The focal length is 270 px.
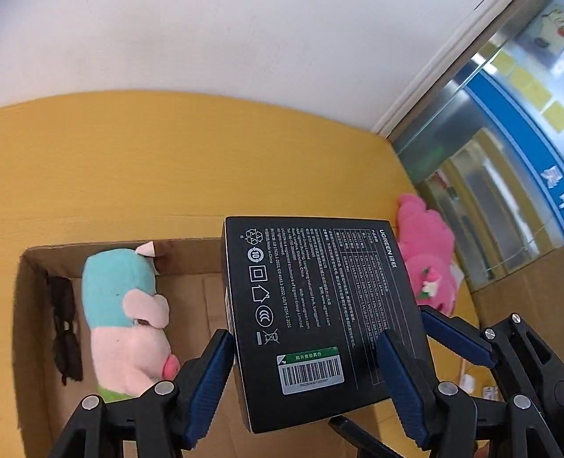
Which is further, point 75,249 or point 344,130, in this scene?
point 344,130

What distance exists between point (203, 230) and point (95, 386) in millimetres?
277

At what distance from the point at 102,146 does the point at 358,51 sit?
0.616 metres

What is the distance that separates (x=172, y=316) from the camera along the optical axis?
0.324 meters

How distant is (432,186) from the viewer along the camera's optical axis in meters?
0.767

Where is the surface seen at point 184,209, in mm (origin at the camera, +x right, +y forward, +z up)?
(-158, 422, 34)

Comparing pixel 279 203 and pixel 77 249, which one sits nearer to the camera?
pixel 77 249

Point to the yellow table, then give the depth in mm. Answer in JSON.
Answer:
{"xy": [132, 157], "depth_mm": 436}

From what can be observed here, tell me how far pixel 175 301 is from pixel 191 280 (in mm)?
38

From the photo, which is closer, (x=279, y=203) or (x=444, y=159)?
(x=279, y=203)

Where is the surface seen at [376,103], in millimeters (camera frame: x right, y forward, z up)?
(272, 723, 385)

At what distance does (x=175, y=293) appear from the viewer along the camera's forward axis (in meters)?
0.340

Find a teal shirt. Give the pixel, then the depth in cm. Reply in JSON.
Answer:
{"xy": [119, 314], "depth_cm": 22.4}

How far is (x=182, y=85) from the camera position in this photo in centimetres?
56.8

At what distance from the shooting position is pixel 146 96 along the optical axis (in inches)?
21.05

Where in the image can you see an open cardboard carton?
[31, 312]

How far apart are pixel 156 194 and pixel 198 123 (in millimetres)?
214

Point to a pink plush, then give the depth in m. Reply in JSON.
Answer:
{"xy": [428, 259], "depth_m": 0.442}

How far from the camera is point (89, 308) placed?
22.5 cm

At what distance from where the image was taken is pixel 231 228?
0.456ft

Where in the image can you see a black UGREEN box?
(322, 303)

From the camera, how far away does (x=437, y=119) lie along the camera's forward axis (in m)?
0.722
